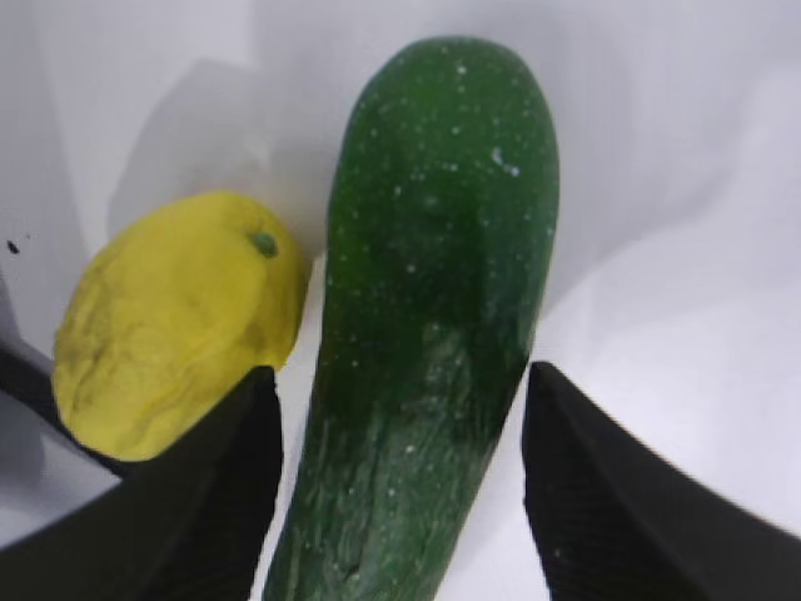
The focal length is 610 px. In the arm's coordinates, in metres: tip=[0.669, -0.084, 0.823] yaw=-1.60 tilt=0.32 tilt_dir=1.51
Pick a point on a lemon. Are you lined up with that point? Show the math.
Lemon: at (190, 301)
Going straight down, the gripper lands at: (397, 406)
Offset right in the image ≈ -0.040 m
Offset up in the image ≈ 0.020 m
Image right, in the arm's axes = (cos(yaw), sin(yaw)) = (cos(-1.60), sin(-1.60)) = (-0.029, -1.000)
Image up, in the arm's axes = (-sin(yaw), cos(yaw)) = (1.000, -0.029)
Move = offset right * image right + offset up * image up = -0.040 * (-0.029, -1.000) + 0.020 * (1.000, -0.029) = (0.021, 0.039) m
New position = tip + move = (0.669, -0.084) + (0.021, 0.039) = (0.690, -0.045) m
Distance to move = sqrt(0.021^2 + 0.039^2) = 0.044 m
Lined up (within 0.02 m)? 0.044 >= 0.02, so no
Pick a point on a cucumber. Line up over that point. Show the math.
Cucumber: at (446, 194)
Going straight down, the gripper lands at: (397, 406)
Offset right in the image ≈ 0.008 m
Offset up in the image ≈ 0.044 m
Image right, in the arm's axes = (cos(yaw), sin(yaw)) = (cos(-1.60), sin(-1.60)) = (-0.029, -1.000)
Image up, in the arm's axes = (-sin(yaw), cos(yaw)) = (1.000, -0.029)
Move = offset right * image right + offset up * image up = 0.008 * (-0.029, -1.000) + 0.044 * (1.000, -0.029) = (0.044, -0.009) m
New position = tip + move = (0.669, -0.084) + (0.044, -0.009) = (0.713, -0.093) m
Distance to move = sqrt(0.044^2 + (-0.009)^2) = 0.045 m
Already lined up (within 0.02 m)? 0.045 >= 0.02, so no
